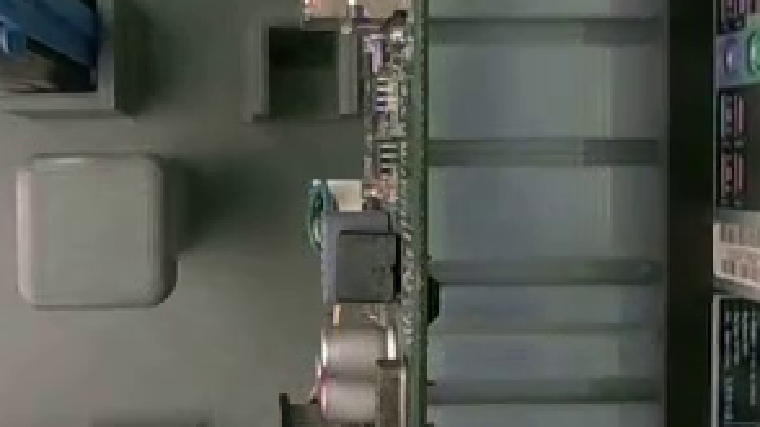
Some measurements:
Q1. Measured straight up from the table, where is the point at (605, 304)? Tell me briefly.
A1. Measured up from the table, the point at (605, 304) is at 0.0 centimeters.

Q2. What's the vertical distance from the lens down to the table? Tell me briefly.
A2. The lens's height over the table is 33.5 centimeters.

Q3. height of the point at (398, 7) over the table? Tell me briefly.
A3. Measured up from the table, the point at (398, 7) is at 21.5 centimeters.

